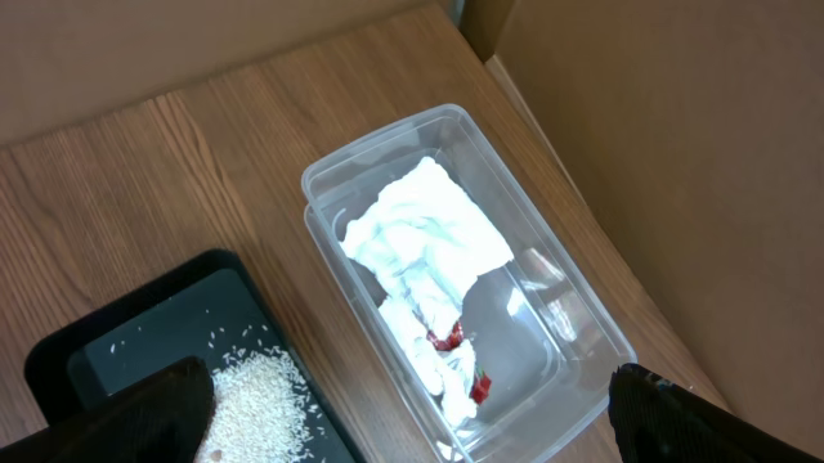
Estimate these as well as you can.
Prompt: What is the current distance between the fingertips and the black tray @ (142, 336)?
[A] 0.851 m
[B] 0.397 m
Response: [B] 0.397 m

Prompt: Which way should I jog the tool to line it up with the red wrapper @ (449, 341), left or right?
[A] left
[B] right
Response: [B] right

Prompt: What's the spacing between the jaw tips and the crumpled white napkin @ (425, 232)?
[A] 0.356 m
[B] 0.210 m
Response: [A] 0.356 m

Prompt: Determine if the end effector, advanced 0.3 m along its pointing direction, would still be short of the red wrapper @ (449, 341).
[A] No
[B] Yes
Response: [A] No

